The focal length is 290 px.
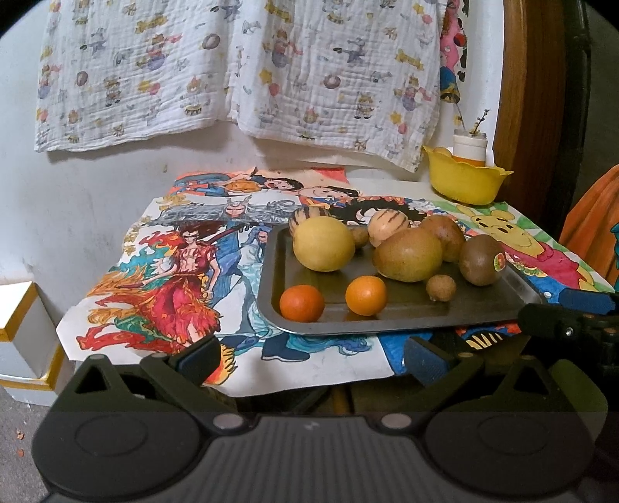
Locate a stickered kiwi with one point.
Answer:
(481,259)

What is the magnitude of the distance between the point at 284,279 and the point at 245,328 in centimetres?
7.4

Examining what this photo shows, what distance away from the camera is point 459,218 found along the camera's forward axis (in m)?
0.486

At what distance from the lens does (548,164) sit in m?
0.554

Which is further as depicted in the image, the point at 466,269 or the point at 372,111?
the point at 372,111

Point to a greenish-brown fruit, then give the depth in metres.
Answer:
(407,254), 0.261 metres

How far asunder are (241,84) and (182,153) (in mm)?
200

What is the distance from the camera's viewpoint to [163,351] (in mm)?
181

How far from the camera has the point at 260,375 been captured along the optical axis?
6.99 inches

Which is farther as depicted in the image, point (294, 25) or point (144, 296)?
point (294, 25)

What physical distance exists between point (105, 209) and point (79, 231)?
11.3 centimetres

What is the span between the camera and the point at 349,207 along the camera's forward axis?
468 mm

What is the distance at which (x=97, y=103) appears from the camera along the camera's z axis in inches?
15.96

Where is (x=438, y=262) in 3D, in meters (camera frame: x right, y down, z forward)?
(0.127, -0.005, 0.272)

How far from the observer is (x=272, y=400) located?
0.555ft

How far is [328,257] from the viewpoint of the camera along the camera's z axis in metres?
0.271

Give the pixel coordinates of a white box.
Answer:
(19, 332)

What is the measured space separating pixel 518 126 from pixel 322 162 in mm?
506

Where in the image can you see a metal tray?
[406, 313]

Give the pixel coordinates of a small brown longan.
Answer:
[440,287]

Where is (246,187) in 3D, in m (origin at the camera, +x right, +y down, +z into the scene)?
(-0.128, -0.157, 0.529)

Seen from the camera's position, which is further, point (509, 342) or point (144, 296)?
point (144, 296)

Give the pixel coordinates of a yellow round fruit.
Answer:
[323, 248]
